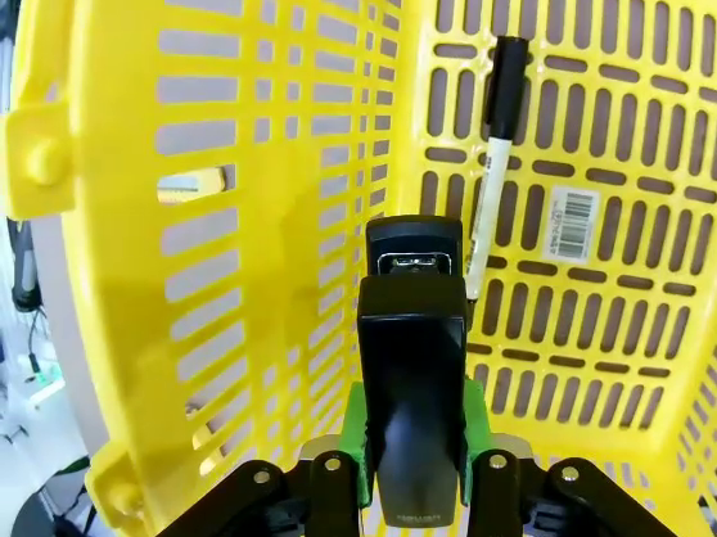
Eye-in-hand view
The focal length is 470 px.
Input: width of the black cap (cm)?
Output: about 1.5 cm
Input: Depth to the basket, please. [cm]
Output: about 14.2 cm
